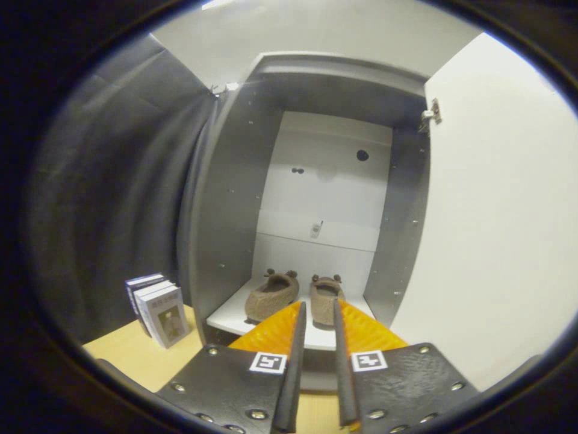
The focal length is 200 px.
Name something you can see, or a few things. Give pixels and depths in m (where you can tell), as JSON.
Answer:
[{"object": "grey shoe cabinet", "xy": [233, 199], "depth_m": 0.396}, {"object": "wooden tabletop", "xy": [130, 355]}, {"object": "door hinge", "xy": [430, 114], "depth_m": 0.233}]

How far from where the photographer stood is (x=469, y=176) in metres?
0.151

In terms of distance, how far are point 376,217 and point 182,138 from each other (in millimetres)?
982

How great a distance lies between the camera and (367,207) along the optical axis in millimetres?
545

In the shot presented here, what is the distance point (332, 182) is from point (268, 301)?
1.359 feet

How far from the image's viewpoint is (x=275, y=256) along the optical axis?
1.919 feet

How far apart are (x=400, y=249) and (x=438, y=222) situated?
0.155 metres

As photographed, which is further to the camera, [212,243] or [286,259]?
[286,259]

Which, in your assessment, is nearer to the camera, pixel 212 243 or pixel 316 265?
pixel 212 243

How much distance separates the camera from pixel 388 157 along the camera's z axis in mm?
536

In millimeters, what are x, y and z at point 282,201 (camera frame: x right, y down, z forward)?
(-20, -54, 586)

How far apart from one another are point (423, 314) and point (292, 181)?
0.510 metres

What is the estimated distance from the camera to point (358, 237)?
544mm

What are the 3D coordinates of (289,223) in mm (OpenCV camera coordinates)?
(2, 21, 580)

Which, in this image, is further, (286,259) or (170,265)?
(170,265)

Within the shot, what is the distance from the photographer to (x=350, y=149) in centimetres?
56.0

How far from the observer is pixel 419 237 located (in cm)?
27.6

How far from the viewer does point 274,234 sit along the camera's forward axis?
58.6 cm
